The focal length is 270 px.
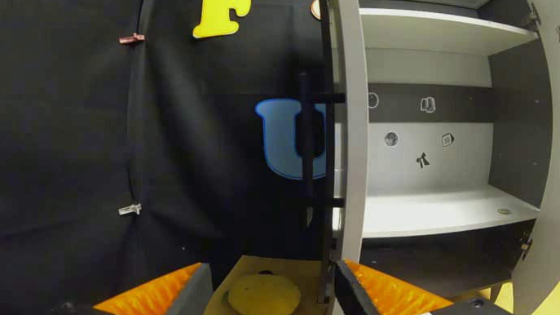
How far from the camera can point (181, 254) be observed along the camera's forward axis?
1.021m

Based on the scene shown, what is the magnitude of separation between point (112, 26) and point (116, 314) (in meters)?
1.038

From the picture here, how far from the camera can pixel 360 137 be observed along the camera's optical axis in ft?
0.601

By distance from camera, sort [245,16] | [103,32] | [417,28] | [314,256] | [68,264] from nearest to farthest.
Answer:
[417,28], [68,264], [103,32], [245,16], [314,256]

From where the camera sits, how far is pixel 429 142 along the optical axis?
2.119ft

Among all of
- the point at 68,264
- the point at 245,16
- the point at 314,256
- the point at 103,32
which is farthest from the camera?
the point at 314,256

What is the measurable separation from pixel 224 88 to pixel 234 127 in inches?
6.70

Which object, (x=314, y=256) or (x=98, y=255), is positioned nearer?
(x=98, y=255)

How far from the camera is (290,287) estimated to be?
68.1 cm

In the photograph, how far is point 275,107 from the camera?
0.920m

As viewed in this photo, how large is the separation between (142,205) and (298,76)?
82.5 centimetres

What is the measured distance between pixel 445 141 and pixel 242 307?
2.565 ft

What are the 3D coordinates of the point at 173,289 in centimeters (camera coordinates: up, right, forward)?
(-7.7, -5.3, 10.9)

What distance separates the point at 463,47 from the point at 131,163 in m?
1.191

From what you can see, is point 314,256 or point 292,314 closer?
point 292,314

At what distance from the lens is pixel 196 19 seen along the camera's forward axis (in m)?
0.869

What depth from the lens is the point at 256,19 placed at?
0.864 meters

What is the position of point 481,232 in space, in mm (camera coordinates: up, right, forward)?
(-284, 641, 616)

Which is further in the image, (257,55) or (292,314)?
(257,55)

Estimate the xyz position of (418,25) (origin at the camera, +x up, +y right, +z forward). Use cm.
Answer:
(30.6, 29.4, 42.4)

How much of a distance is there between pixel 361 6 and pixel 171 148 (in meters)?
0.871

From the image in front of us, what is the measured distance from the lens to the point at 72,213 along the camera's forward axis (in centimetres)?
59.1

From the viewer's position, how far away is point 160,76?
0.901 meters
